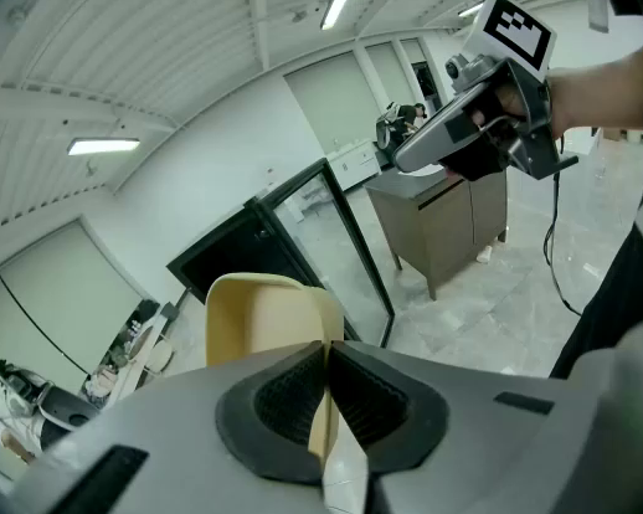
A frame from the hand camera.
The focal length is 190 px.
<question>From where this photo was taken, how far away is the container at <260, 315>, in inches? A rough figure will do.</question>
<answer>6 in</answer>
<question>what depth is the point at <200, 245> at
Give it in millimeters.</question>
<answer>524 mm</answer>
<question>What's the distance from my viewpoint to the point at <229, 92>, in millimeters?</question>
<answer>2470 mm</answer>
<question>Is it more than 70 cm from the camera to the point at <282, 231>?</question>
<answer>nope</answer>
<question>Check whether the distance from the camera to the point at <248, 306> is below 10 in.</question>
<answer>yep</answer>
